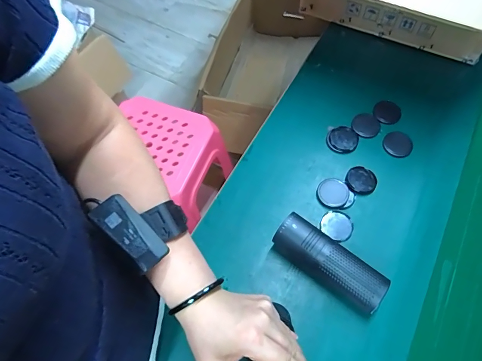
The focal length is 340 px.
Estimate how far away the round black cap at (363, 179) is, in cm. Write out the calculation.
Opposite edges: (344, 181), (377, 181)
Physical size ≈ 5.5 cm
Apparent size = 377 − 344 = 33 px
Distance = focal length × physical size / apparent size = 340 × 5.5 / 33 = 56.7 cm
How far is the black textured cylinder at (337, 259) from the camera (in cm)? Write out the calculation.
Opposite edges: (278, 227), (381, 301)
Physical size ≈ 18.1 cm
Apparent size = √((381 − 278)² + (301 − 227)²) = 127 px
Distance = focal length × physical size / apparent size = 340 × 18.1 / 127 = 48.5 cm
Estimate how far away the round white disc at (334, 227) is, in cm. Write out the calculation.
Opposite edges: (323, 216), (351, 236)
Physical size ≈ 5.4 cm
Apparent size = √((351 − 323)² + (236 − 216)²) = 34 px
Distance = focal length × physical size / apparent size = 340 × 5.4 / 34 = 54.0 cm
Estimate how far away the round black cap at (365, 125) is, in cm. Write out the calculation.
Opposite edges: (350, 126), (380, 125)
Physical size ≈ 5.4 cm
Apparent size = √((380 − 350)² + (126 − 125)²) = 30 px
Distance = focal length × physical size / apparent size = 340 × 5.4 / 30 = 61.2 cm
